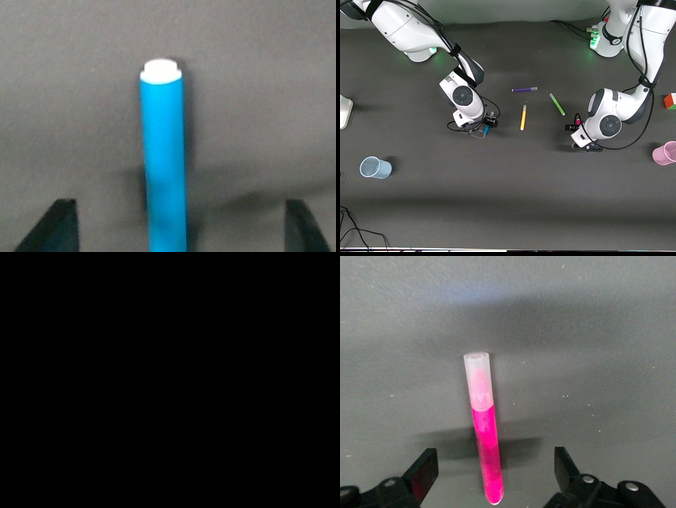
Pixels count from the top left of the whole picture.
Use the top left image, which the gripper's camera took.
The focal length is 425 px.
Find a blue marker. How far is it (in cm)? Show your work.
Pixel: (164, 177)
Edges: (145, 195), (186, 194)
Size in the image = √((186 − 145)² + (195 − 194)²) = 41 px
Physical size ≈ 1.5 cm
Depth = focal length × physical size / size in the image = 425 × 1.5 / 41 = 15.5 cm
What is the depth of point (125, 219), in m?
0.174
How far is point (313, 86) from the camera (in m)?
0.157
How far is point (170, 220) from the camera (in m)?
0.162
